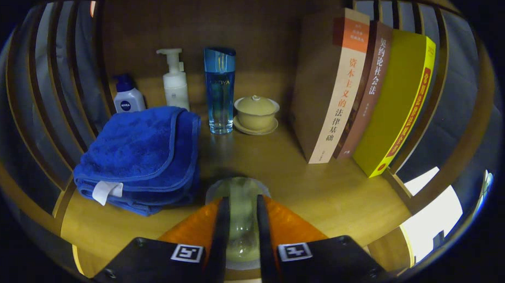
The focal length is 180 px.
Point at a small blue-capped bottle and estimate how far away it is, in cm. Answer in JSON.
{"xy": [220, 56], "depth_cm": 25.3}
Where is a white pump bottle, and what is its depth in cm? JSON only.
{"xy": [174, 78], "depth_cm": 29.2}
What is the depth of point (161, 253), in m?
0.053
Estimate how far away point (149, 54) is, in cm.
28.7
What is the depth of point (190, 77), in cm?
33.1
